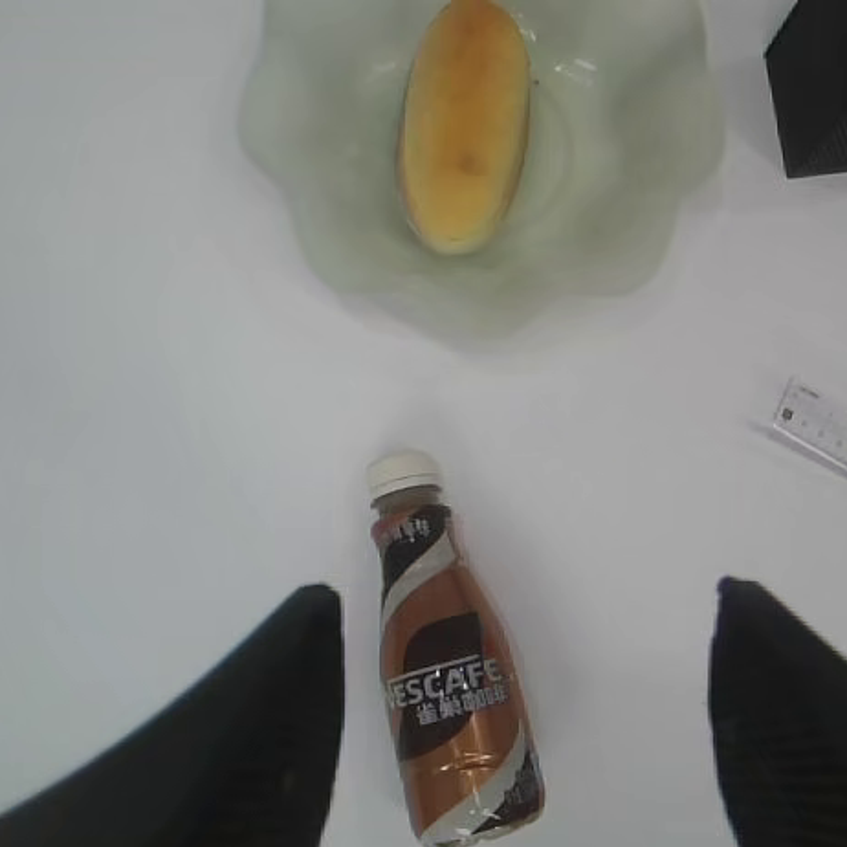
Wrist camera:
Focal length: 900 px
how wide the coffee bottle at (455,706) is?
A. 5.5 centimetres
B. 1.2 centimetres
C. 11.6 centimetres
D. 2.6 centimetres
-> A.
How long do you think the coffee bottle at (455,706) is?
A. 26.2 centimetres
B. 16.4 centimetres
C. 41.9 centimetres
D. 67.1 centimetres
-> B.
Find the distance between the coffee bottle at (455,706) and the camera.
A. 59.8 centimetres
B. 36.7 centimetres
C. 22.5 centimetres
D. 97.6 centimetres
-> B.
